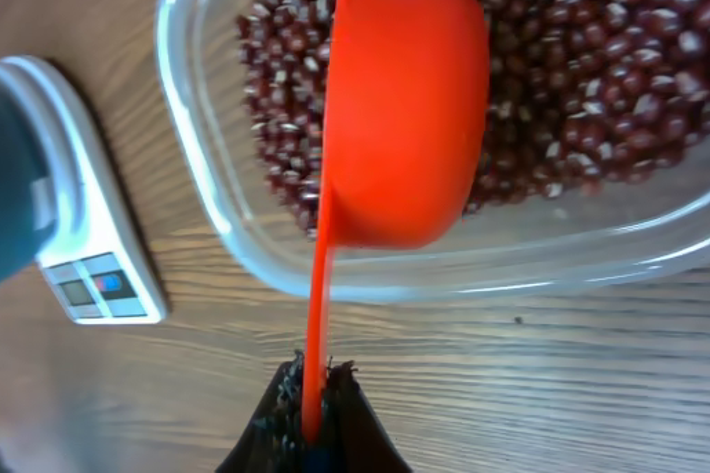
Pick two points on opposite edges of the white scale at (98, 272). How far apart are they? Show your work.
Actual size: about 21.4 cm
Edges: (12, 56), (118, 323)
Size in pixels = sqrt((118 - 12)^2 + (323 - 56)^2) = 287 px
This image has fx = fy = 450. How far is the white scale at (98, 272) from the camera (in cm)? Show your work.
Distance = focal length * actual size / size in pixels = 450 * 21.4 / 287 = 33.6 cm
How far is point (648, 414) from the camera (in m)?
0.162
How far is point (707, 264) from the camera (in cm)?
13.9
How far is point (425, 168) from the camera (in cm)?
9.3
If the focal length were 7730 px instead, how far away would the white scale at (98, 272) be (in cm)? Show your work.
Distance = focal length * actual size / size in pixels = 7730 * 21.4 / 287 = 576.4 cm
